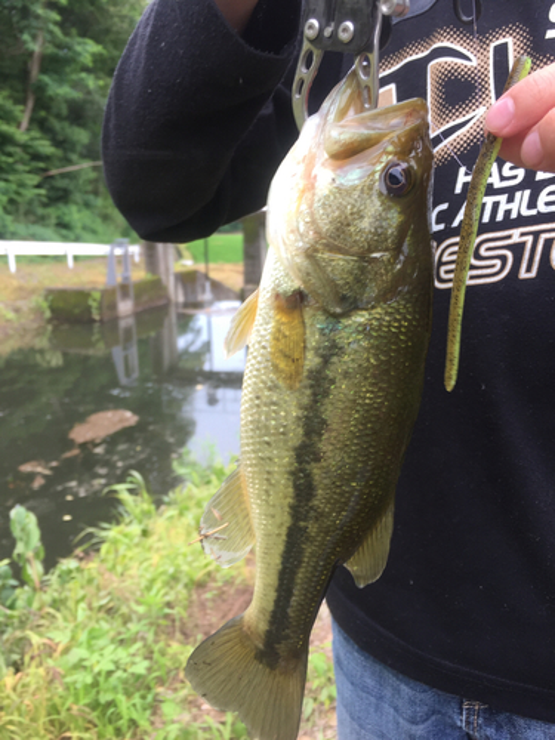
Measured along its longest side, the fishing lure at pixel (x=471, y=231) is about 0.14 m.
